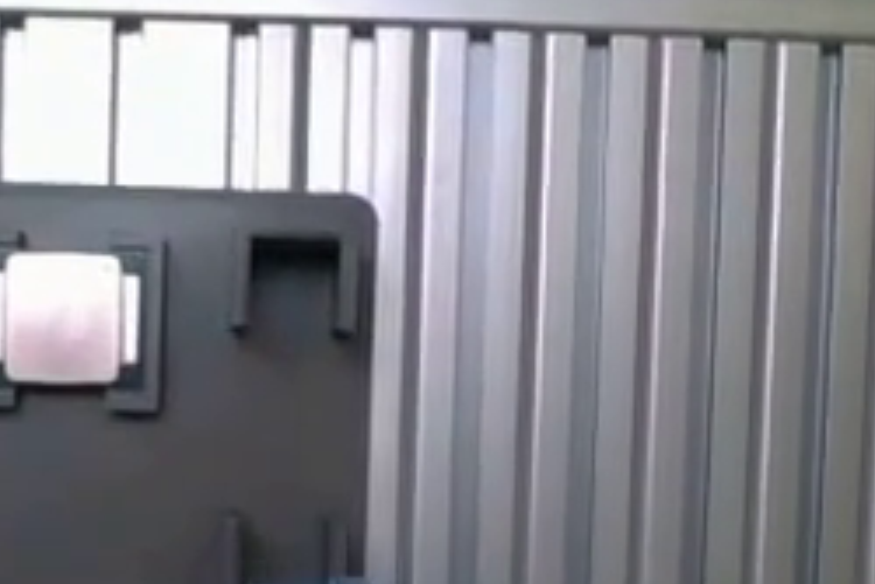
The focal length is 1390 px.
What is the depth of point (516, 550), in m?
0.471
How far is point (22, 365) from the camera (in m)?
0.446
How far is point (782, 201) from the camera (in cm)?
46.8
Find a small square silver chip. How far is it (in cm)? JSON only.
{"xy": [68, 319], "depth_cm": 44.6}
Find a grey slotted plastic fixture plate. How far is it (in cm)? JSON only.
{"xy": [68, 501], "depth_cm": 46.1}
